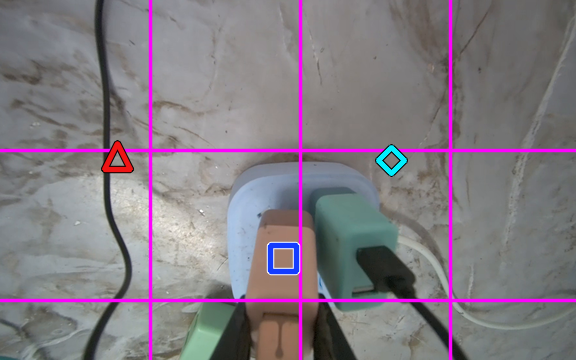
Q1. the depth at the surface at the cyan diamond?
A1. 16.5cm.

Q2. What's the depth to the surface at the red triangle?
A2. 13.1cm.

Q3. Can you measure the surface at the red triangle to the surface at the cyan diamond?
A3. 18.5cm.

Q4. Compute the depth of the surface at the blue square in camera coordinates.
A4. 8.2cm.

